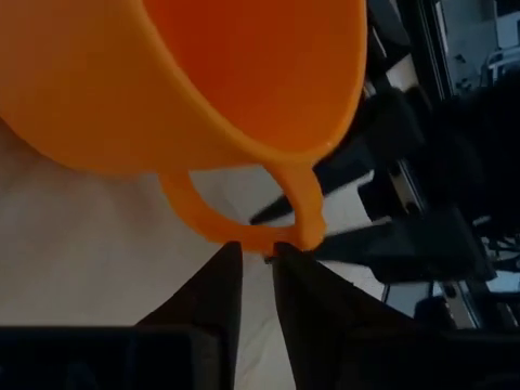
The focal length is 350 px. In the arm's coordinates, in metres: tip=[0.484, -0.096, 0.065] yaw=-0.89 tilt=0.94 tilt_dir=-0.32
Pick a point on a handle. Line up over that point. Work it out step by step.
Handle: at (221, 231)
Spot straight below the gripper: (139, 252)
Gap right in the image ~ 0.008 m
Gap up in the image ~ 0.009 m
Image right, in the arm's axes = (cos(yaw), sin(yaw)) = (cos(-0.89), sin(-0.89)) = (0.629, -0.777)
Image up, in the arm's axes = (-sin(yaw), cos(yaw)) = (0.777, 0.629)
Move = gap right * image right + gap up * image up = 0.008 * (0.629, -0.777) + 0.009 * (0.777, 0.629) = (0.012, -0.001) m
New position = tip + move = (0.484, -0.096) + (0.012, -0.001) = (0.496, -0.097) m
Distance to move = sqrt(0.012**2 + (-0.001)**2) = 0.012 m
Lined up to begin with (within 0.02 m)? 0.012 < 0.02, so yes
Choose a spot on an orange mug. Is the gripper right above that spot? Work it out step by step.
Orange mug: at (168, 87)
Spot straight below the gripper: (139, 252)
Gap right in the image ~ -0.050 m, after correcting for the viewing angle (in raw pixels, the point is right of the landing spot)
Gap up in the image ~ 0.035 m
Image right, in the arm's axes = (cos(yaw), sin(yaw)) = (cos(-0.89), sin(-0.89)) = (0.629, -0.777)
Image up, in the arm's axes = (-sin(yaw), cos(yaw)) = (0.777, 0.629)
Move = gap right * image right + gap up * image up = -0.050 * (0.629, -0.777) + 0.035 * (0.777, 0.629) = (-0.004, 0.061) m
New position = tip + move = (0.484, -0.096) + (-0.004, 0.061) = (0.480, -0.035) m
Distance to move = sqrt((-0.004)**2 + 0.061**2) = 0.061 m
Lined up (within 0.02 m)? 0.061 >= 0.02, so no
